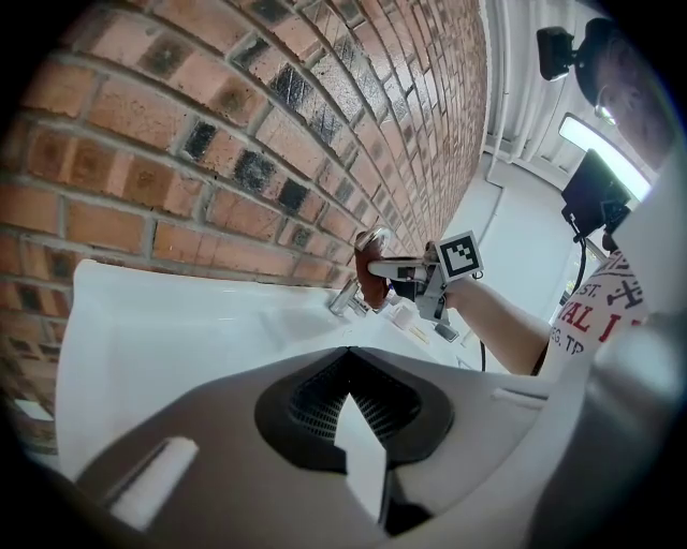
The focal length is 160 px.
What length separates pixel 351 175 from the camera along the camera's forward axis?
0.973 feet

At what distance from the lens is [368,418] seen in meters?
0.083

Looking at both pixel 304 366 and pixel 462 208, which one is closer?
pixel 304 366

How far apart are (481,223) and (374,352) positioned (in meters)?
1.918

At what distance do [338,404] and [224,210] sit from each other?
0.804 feet

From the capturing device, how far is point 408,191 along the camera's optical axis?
0.498 metres

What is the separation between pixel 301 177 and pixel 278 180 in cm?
3.8

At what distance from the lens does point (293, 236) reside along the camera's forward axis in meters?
0.287

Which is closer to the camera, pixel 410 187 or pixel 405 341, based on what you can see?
pixel 410 187

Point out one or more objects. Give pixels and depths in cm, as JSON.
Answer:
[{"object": "cloth", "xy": [370, 282], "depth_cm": 31.4}, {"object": "faucet", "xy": [346, 301], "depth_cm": 43.9}]

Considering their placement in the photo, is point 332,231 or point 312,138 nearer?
point 312,138

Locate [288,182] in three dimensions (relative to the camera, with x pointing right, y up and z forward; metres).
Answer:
(-0.085, 0.137, 0.220)

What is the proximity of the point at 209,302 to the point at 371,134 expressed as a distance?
41.4 cm

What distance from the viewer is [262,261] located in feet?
0.873

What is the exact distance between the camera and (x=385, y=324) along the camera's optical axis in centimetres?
64.2

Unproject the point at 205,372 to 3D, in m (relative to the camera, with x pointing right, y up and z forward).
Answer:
(-0.167, -0.120, 0.141)

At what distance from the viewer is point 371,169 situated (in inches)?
12.77

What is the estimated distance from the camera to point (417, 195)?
563mm
